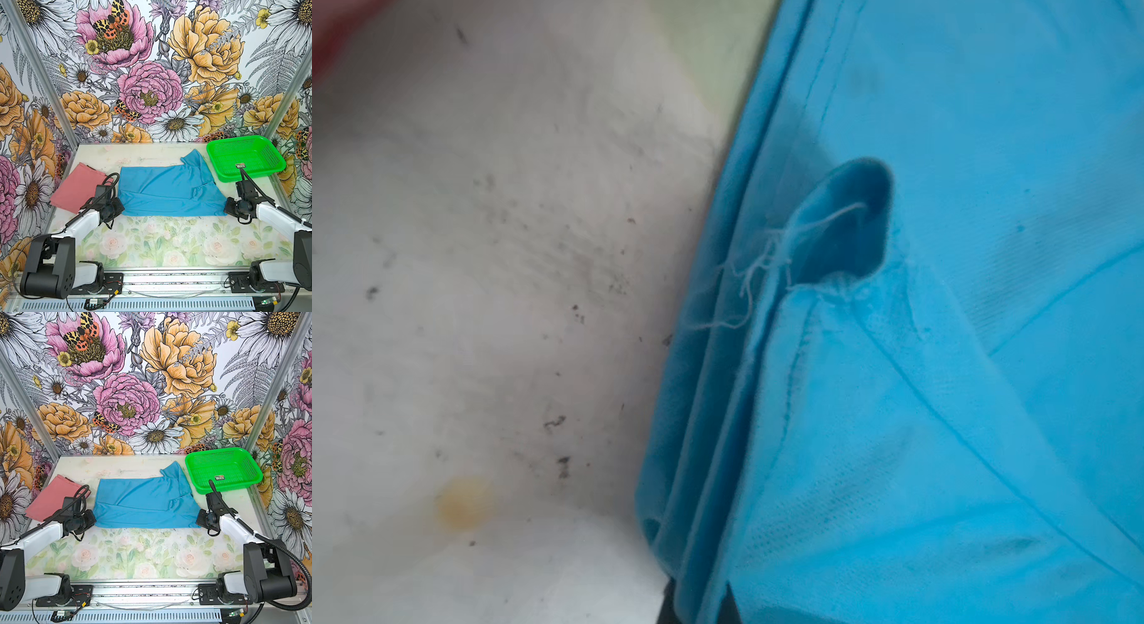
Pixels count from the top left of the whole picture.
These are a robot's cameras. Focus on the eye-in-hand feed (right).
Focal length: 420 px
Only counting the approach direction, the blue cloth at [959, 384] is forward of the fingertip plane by 5.8cm.
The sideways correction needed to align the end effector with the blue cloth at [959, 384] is 8.7cm right.
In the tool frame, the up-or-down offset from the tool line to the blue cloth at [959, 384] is 1.8cm up.
